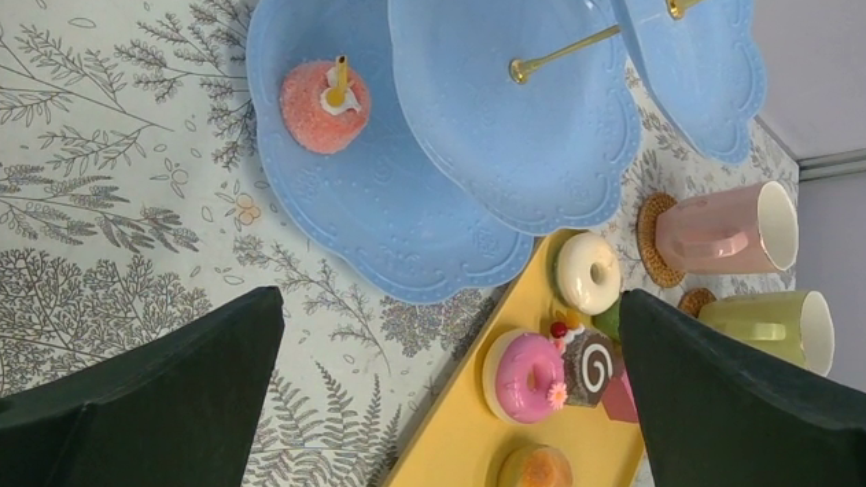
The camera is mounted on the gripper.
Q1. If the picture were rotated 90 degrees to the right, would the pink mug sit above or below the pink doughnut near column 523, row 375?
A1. below

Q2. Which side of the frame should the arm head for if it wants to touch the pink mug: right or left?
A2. right

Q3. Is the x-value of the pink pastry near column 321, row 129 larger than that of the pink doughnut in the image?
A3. no

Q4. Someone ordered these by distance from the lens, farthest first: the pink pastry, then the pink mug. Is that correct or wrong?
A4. wrong

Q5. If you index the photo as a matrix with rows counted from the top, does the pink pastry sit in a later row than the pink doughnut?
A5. no

